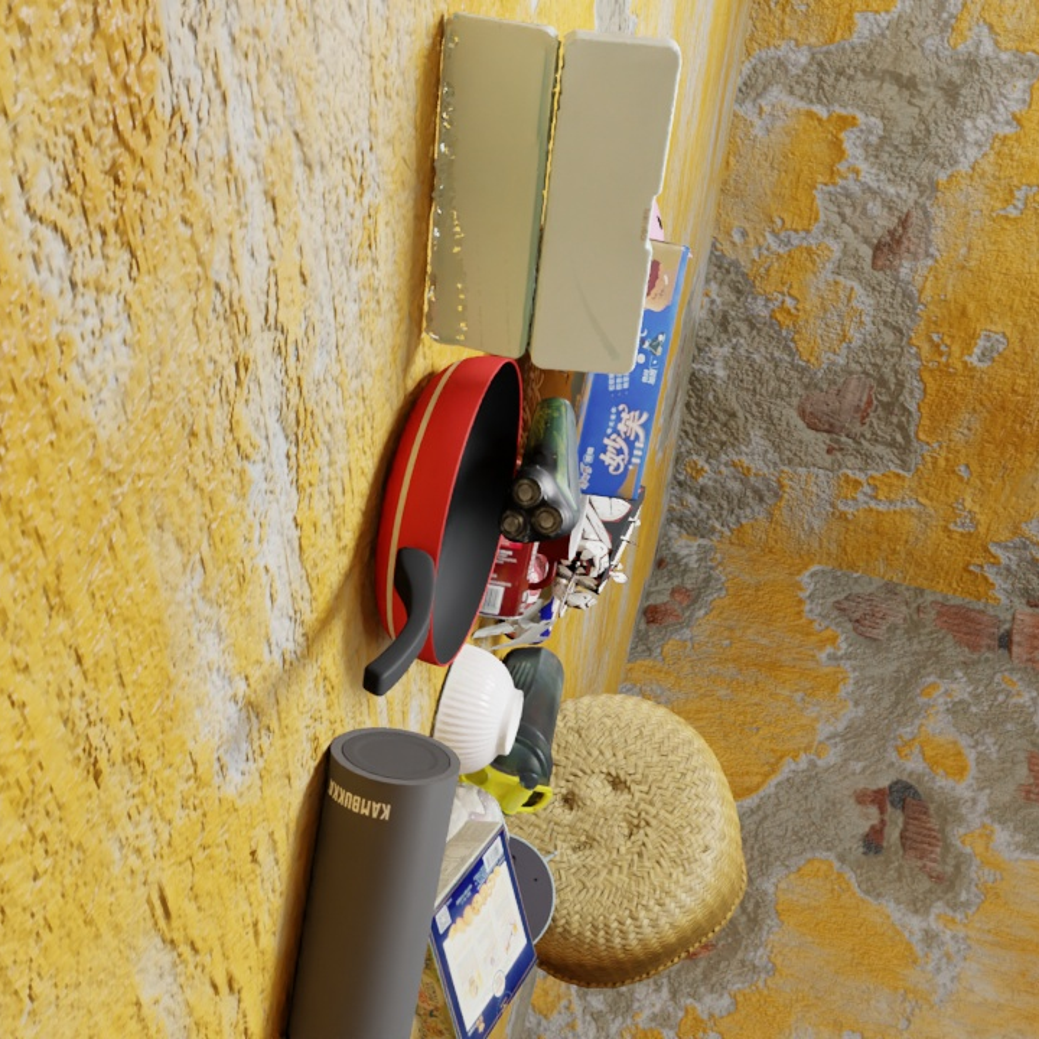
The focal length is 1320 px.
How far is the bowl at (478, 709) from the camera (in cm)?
118.6
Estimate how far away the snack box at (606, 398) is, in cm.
108.4
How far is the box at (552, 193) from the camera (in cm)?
76.3
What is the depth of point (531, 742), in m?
1.28
